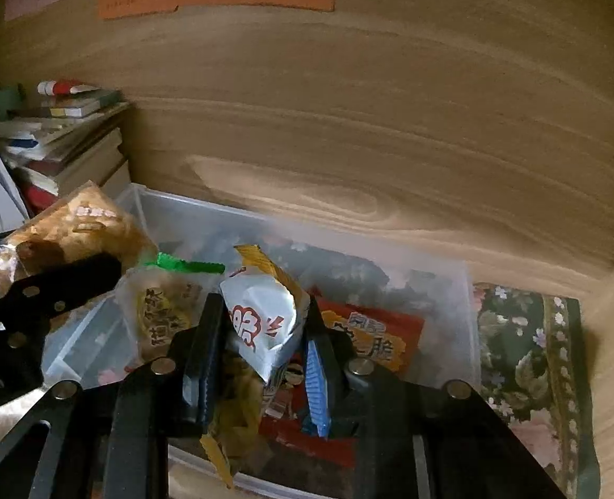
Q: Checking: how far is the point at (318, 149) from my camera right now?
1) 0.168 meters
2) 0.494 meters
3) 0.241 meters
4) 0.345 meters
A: 3
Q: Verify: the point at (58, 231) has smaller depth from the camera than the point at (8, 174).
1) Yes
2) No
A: 1
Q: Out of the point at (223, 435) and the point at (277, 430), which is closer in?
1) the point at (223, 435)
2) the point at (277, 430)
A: 1
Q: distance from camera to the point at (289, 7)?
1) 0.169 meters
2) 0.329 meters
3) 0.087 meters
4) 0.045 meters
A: 1
